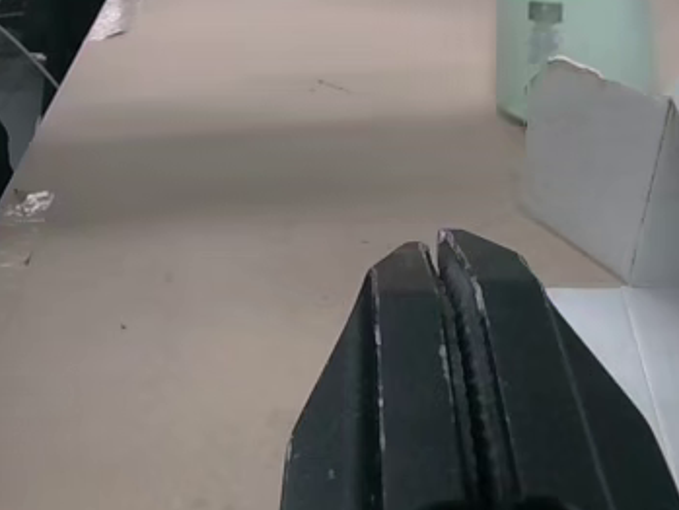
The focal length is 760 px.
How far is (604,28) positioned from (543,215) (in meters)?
0.10

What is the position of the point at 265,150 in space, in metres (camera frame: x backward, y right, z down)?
(-0.357, -0.034, -0.048)

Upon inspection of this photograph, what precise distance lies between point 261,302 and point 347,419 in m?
0.21

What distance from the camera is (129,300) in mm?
285

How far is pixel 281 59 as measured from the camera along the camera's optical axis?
0.43m

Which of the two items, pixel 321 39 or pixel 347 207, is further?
pixel 321 39

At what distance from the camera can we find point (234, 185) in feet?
1.10

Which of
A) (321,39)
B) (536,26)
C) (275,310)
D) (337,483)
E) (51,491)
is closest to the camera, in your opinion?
(337,483)

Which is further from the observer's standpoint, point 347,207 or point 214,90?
point 214,90

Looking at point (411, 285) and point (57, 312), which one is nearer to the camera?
point (411, 285)

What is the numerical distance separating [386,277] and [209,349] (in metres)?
0.19

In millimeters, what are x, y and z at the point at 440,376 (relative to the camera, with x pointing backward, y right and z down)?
(-69, 9, 11)

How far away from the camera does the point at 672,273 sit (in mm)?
271

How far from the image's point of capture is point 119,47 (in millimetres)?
451

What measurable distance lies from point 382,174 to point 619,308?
0.390ft

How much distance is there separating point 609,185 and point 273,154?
0.15 meters

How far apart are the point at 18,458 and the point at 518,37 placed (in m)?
0.27

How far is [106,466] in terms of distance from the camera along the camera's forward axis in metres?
0.23

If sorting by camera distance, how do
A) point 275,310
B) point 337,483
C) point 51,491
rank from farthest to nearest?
point 275,310 > point 51,491 > point 337,483

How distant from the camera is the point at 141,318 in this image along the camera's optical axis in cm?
27.7

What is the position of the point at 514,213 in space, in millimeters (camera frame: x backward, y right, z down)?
(-312, 71, -17)

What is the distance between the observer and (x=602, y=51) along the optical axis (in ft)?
1.12

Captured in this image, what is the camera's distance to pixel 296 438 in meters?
0.07
